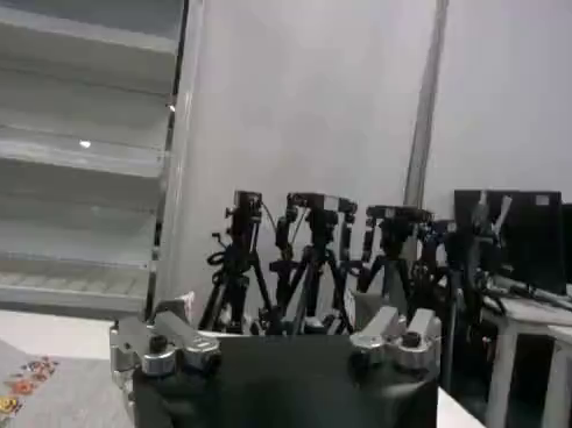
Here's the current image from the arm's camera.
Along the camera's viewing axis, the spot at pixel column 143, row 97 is 1.40 m out.
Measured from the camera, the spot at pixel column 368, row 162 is 1.82 m away.
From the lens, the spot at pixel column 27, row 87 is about 1.31 m away.
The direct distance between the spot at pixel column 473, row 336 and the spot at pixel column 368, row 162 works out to 0.86 m.
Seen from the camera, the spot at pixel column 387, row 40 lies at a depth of 1.83 m.
